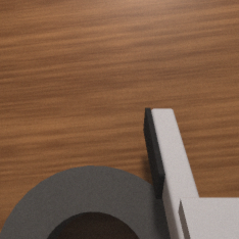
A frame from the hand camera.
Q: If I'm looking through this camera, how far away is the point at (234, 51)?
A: 14.9 cm.
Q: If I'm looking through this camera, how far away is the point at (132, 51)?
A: 15.0 cm.
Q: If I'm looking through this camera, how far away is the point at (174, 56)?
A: 14.9 cm.
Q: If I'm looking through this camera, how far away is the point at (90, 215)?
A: 13.7 cm.
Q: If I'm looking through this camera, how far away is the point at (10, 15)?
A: 15.6 cm.
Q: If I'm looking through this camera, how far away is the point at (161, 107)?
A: 14.5 cm.
